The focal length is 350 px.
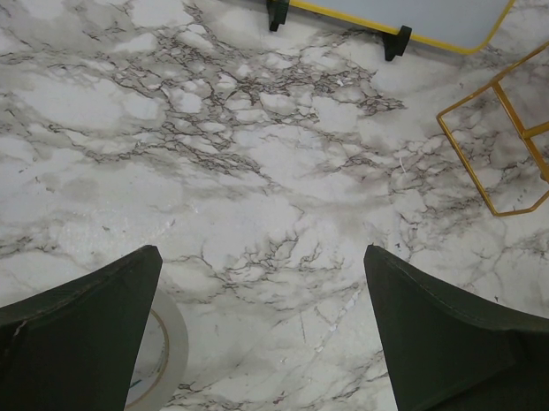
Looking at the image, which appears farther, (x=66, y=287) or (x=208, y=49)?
(x=208, y=49)

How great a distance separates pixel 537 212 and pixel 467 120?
0.161m

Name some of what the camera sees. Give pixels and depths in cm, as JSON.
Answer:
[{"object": "table", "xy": [257, 125], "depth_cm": 35.6}, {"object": "tape", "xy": [175, 343], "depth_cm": 25.5}]

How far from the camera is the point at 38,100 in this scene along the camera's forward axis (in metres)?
0.296

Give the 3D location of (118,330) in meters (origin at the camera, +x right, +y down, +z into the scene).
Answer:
(-0.050, 0.040, 0.110)

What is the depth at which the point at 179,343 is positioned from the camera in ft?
0.841

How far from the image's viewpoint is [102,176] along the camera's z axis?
0.302 meters

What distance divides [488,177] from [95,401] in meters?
0.488

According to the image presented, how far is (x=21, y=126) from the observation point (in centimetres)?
28.9

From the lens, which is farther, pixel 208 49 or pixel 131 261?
pixel 208 49

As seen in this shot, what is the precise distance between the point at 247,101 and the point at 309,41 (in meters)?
0.111

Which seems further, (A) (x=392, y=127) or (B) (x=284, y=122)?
(A) (x=392, y=127)

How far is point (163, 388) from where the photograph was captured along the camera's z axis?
9.78 inches

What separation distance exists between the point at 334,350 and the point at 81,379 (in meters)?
0.291

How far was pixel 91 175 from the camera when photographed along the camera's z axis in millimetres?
300

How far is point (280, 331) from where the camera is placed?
0.327 meters

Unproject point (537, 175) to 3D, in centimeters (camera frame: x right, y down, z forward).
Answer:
(36.6, -4.2, 47.4)

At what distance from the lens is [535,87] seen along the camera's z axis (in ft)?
1.658
